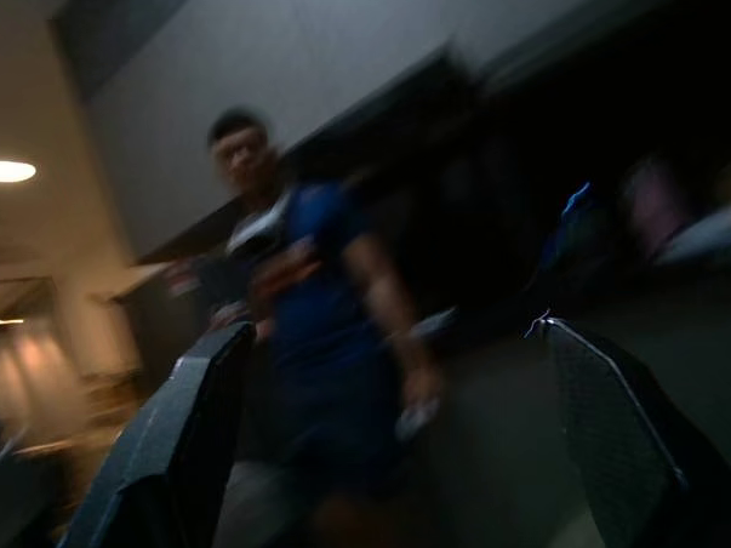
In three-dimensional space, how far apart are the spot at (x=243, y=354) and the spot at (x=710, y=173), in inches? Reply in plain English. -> The direct distance between the spot at (x=243, y=354) and the spot at (x=710, y=173) works out to 43.7 inches.
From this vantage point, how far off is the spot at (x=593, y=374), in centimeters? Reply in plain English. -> The range from the camera to the spot at (x=593, y=374) is 8.9 centimeters.
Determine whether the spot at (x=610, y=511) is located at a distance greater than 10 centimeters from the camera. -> no
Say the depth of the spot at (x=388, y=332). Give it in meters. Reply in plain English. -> Seen from the camera, the spot at (x=388, y=332) lies at a depth of 1.093 meters.
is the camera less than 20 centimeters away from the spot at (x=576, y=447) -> yes
